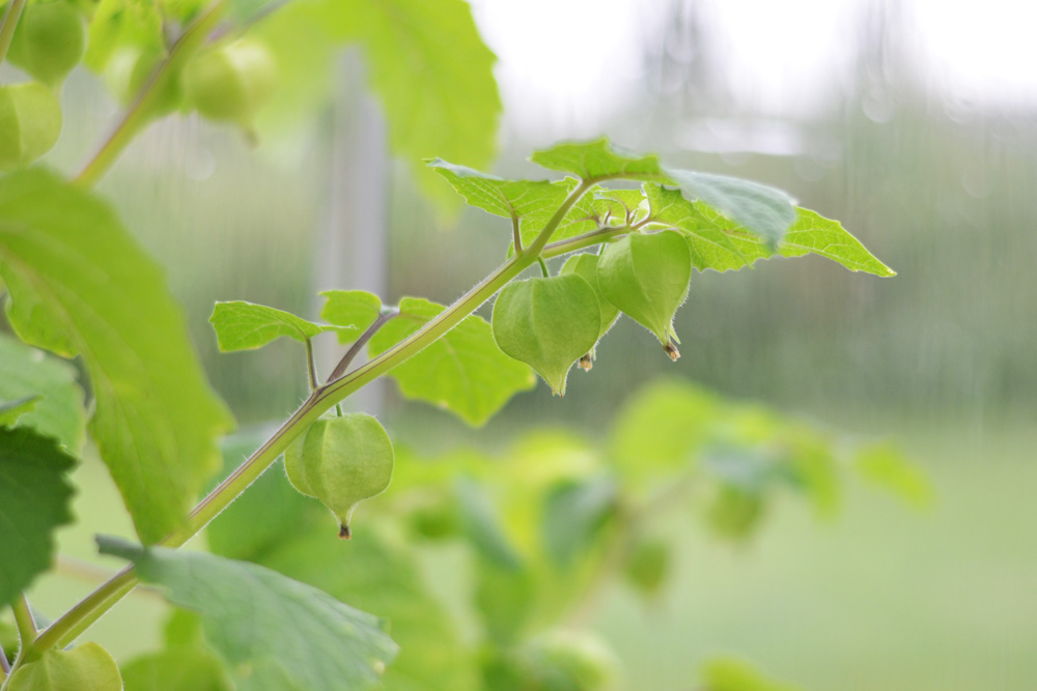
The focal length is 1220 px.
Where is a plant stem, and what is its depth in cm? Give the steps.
Pixel: (296, 429)
Edge pixels: (34, 649), (586, 189)
Size in pixels = √((586 − 34)² + (649 − 189)²) = 719 px
Physical size ≈ 20.3 cm
Distance = focal length × physical size / size in pixels = 1220 × 20.3 / 719 = 34.4 cm
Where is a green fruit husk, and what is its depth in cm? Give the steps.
Pixel: (548, 324)
Edge pixels: (500, 293), (589, 350)
Size in pixels = √((589 − 500)² + (350 − 293)²) = 106 px
Physical size ≈ 2.9 cm
Distance = focal length × physical size / size in pixels = 1220 × 2.9 / 106 = 33.4 cm
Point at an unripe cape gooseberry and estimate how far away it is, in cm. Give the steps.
Pixel: (647, 280)
Edge pixels: (635, 233), (674, 358)
Size in pixels = √((674 − 635)² + (358 − 233)²) = 131 px
Physical size ≈ 3.6 cm
Distance = focal length × physical size / size in pixels = 1220 × 3.6 / 131 = 33.5 cm
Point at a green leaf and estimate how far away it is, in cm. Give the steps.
Pixel: (745, 245)
Edge pixels: (651, 218), (894, 271)
Size in pixels = √((894 − 651)² + (271 − 218)²) = 249 px
Physical size ≈ 7.0 cm
Distance = focal length × physical size / size in pixels = 1220 × 7.0 / 249 = 34.3 cm
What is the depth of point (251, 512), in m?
0.594
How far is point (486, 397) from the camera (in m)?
0.434
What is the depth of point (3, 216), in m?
0.273
